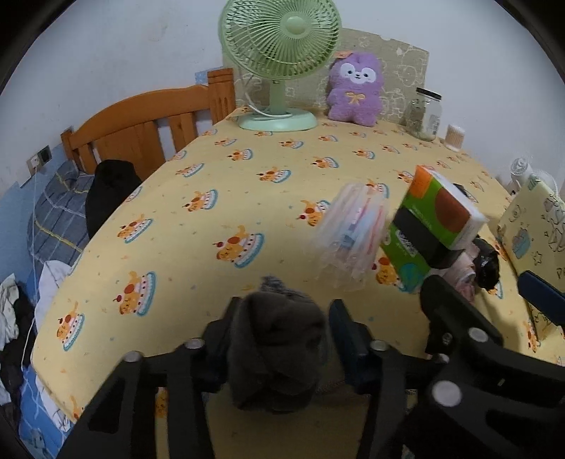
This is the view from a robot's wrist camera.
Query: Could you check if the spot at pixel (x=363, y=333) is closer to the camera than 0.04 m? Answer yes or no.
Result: No.
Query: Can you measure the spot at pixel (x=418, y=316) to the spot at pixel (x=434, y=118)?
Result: About 536 mm apart.
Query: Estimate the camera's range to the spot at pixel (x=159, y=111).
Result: Roughly 513 mm.
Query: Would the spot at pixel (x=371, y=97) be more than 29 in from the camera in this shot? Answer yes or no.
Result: No.
